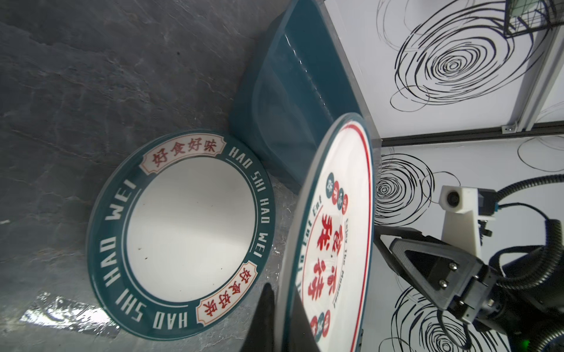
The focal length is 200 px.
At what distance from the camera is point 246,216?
0.892 ft

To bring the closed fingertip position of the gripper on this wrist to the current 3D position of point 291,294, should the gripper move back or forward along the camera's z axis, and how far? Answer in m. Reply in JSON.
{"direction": "back", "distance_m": 0.024}

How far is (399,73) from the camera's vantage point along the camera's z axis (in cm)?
61.9

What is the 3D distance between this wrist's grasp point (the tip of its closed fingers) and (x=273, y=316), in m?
0.019

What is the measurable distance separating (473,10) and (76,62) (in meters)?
0.720

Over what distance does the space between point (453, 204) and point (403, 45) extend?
0.492 meters

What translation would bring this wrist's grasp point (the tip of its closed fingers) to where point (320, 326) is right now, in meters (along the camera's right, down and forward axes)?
(0.031, 0.053, 0.053)

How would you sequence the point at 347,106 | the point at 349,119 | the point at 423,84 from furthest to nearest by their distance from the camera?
the point at 423,84 → the point at 347,106 → the point at 349,119

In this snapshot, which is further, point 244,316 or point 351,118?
point 244,316

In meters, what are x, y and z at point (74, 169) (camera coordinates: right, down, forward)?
(-0.167, -0.007, 0.159)

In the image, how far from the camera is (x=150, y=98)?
0.650 ft

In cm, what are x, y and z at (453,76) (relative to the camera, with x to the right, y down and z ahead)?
(51.6, -28.5, 58.1)

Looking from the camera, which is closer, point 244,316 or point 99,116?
point 99,116

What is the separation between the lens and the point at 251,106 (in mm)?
208

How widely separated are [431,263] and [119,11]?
40.3 centimetres

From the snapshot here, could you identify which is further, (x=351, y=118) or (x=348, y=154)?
(x=348, y=154)

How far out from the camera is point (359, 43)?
57.1 centimetres

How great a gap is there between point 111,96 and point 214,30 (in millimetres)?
149

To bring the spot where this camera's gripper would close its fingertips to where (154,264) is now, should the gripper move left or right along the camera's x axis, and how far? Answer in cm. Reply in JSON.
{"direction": "left", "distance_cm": 11.8}

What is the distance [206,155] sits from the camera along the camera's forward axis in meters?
0.220

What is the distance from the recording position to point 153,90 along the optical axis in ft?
0.657

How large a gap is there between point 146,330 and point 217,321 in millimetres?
74

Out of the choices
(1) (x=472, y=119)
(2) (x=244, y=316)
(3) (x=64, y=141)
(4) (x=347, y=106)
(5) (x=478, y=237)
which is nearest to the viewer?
(3) (x=64, y=141)

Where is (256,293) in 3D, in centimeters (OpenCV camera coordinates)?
(-3.7, 17.1, 31.4)

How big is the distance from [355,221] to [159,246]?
0.654 feet

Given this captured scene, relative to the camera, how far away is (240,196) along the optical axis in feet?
0.867

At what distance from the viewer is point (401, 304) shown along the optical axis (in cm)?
67.6
